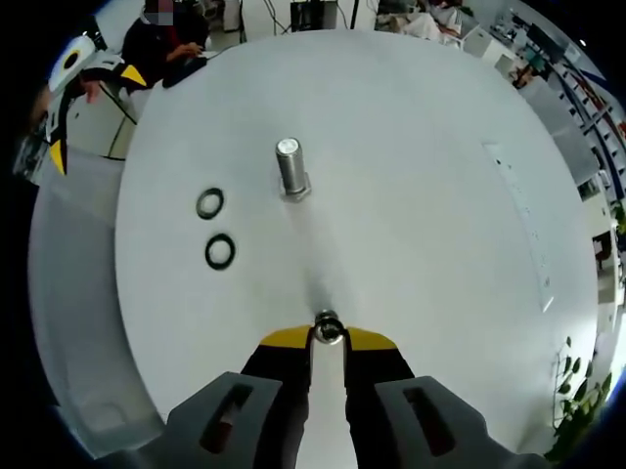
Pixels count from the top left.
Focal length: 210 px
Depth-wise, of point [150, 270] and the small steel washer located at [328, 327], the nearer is the small steel washer located at [328, 327].
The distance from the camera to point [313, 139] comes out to 0.214 metres.
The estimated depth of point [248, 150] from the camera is 0.210 metres.
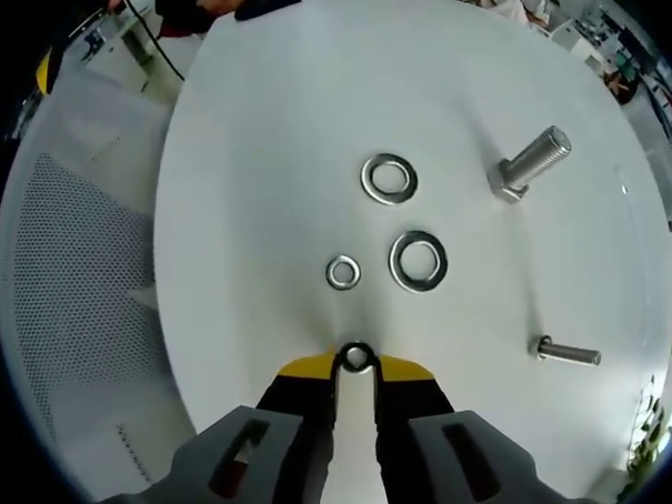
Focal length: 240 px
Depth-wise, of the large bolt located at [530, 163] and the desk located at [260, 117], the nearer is the large bolt.
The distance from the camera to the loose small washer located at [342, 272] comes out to 0.130 metres.
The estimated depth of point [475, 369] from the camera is 0.115 metres.
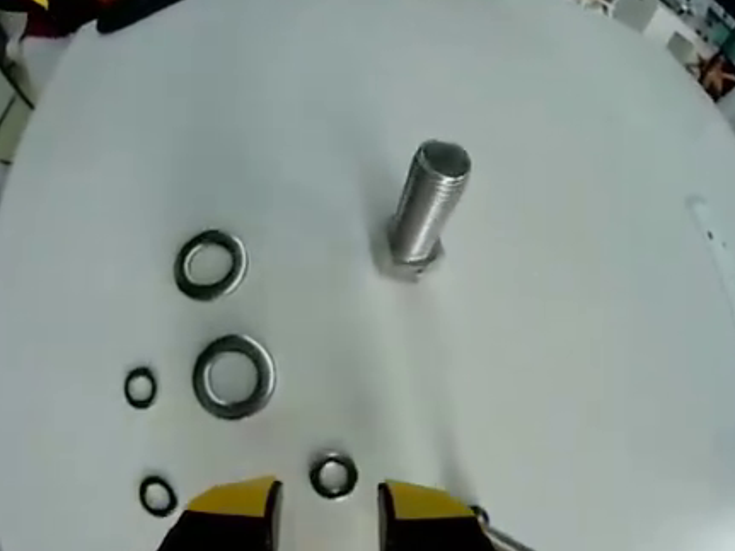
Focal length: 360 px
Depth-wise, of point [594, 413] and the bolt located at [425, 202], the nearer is the bolt located at [425, 202].
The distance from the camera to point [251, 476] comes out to 0.121 metres.
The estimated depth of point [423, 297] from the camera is 0.160 metres.
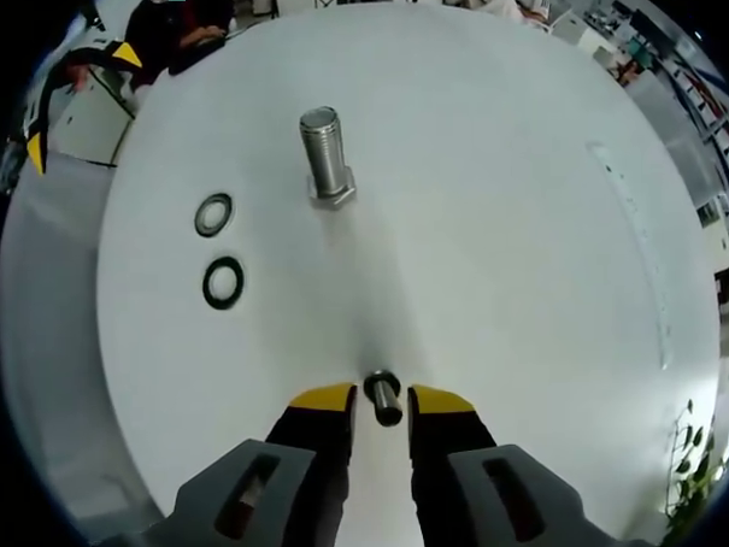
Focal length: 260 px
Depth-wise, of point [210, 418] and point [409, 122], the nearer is point [210, 418].
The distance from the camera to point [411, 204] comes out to 0.161 metres.
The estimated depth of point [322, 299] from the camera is 0.147 metres.
